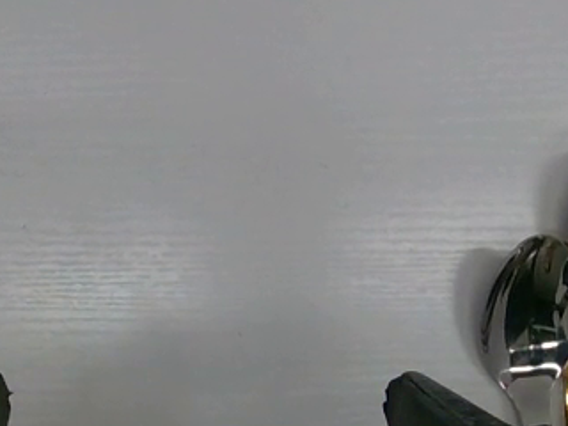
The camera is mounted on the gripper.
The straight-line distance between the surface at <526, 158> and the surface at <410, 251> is 6.2 centimetres.
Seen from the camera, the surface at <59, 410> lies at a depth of 24.3 centimetres.
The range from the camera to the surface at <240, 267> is 26.5 centimetres.
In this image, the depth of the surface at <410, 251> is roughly 27.9 centimetres.
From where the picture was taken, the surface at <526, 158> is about 29.4 centimetres away.
